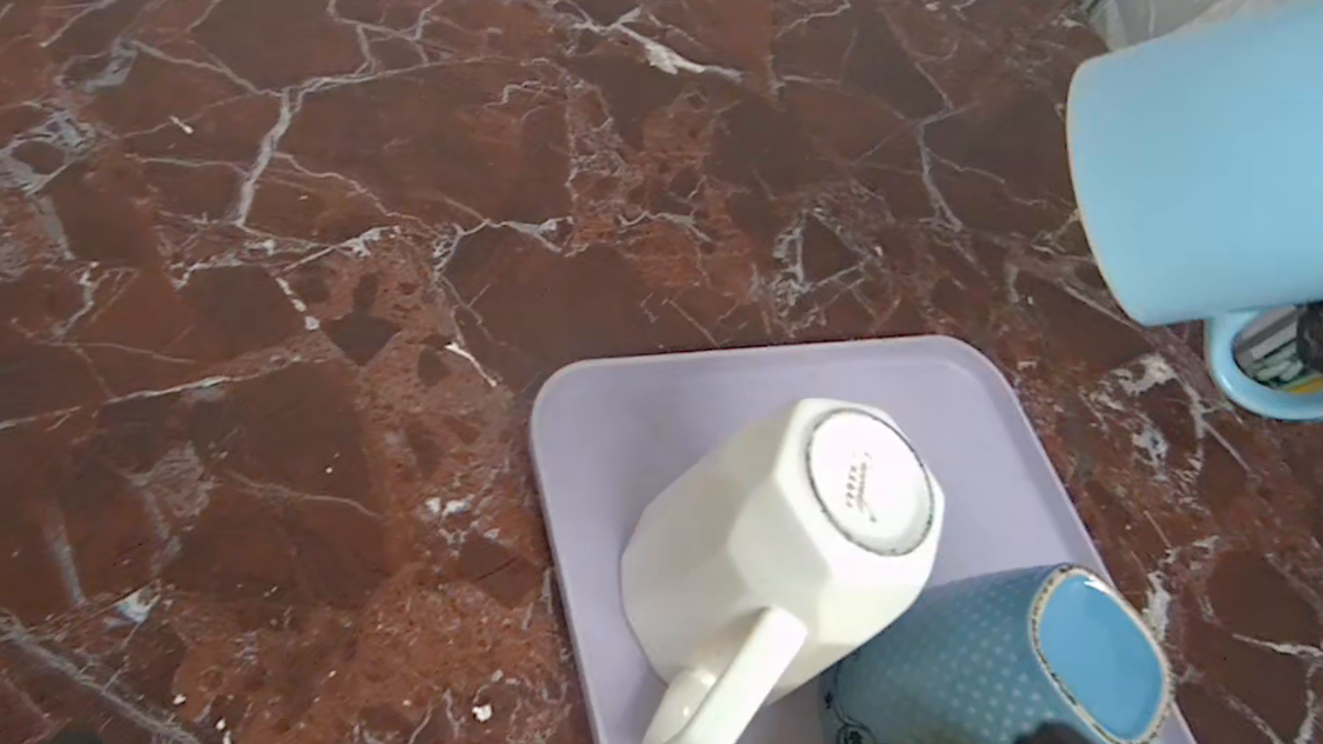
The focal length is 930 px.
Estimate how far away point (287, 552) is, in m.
0.339
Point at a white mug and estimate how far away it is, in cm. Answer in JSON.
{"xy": [784, 550], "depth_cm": 28.8}
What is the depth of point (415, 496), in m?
0.366
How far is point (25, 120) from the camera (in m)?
0.401
